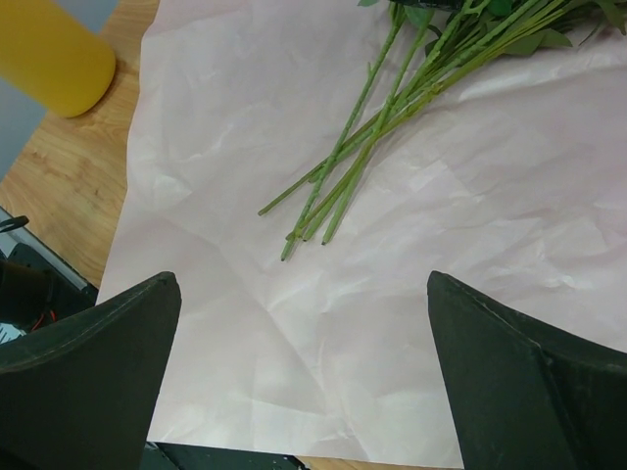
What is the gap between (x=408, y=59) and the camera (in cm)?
36.4

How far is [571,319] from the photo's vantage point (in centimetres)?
25.8

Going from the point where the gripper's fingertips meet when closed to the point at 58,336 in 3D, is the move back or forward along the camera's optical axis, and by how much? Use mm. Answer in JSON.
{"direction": "back", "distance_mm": 62}

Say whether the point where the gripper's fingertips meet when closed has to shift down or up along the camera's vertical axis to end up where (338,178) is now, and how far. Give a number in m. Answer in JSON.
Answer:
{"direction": "up", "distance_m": 0.066}

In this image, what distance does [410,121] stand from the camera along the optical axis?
0.350 m

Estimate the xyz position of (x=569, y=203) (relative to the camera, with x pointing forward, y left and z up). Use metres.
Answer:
(0.280, -0.169, 0.021)

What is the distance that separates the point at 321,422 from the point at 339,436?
0.050 feet

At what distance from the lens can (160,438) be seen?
33.2 centimetres

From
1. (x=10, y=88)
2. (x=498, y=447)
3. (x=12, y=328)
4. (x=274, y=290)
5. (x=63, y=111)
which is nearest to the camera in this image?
(x=498, y=447)

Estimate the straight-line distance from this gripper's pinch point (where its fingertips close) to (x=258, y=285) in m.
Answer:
0.214

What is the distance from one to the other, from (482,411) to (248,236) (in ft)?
0.971

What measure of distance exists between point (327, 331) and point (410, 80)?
8.61 inches

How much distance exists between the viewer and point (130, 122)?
516 mm

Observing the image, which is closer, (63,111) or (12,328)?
(12,328)

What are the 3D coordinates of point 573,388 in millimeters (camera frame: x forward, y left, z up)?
(69, -42, -25)

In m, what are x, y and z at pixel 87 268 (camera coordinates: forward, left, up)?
(0.457, 0.250, -0.037)

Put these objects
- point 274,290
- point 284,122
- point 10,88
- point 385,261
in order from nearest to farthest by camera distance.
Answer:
point 385,261 → point 274,290 → point 284,122 → point 10,88

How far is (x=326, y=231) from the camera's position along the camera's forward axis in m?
0.345

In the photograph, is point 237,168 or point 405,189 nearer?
point 405,189

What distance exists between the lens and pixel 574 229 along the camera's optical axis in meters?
0.274

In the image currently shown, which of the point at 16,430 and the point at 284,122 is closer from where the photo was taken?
the point at 16,430

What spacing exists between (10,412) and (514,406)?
0.093m

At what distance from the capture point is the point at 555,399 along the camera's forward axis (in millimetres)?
74

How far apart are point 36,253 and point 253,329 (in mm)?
326

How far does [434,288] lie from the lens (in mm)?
142

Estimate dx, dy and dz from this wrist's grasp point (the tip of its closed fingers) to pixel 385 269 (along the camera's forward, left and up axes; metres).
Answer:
(0.168, -0.063, -0.009)

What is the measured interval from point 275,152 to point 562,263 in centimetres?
25.4
